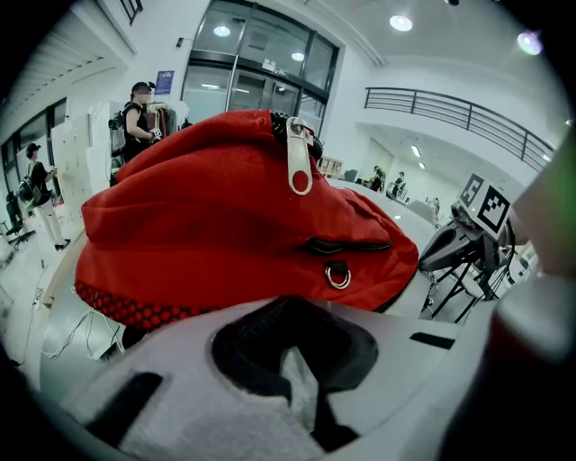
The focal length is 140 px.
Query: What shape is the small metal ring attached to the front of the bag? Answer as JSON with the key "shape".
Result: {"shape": "D-shaped"}
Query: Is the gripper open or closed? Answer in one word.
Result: Open
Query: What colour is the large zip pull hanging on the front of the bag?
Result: Silver or pale grey
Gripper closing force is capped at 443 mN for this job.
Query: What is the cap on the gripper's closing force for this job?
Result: The gripper's closing force is capped at 443 mN.
Query: What distance is the surface at (x=345, y=109) from the camera at? Tell me briefly.
Result: It's about 2934 mm away.
Query: How far is the backpack at pixel (x=235, y=216) from me, looking through this camera? Tell me briefly.
Result: I'd say 111 mm.
Query: Please tell me the depth of the surface at (x=391, y=131) as seen from the camera. Tell me briefly.
Result: 2923 mm from the camera.
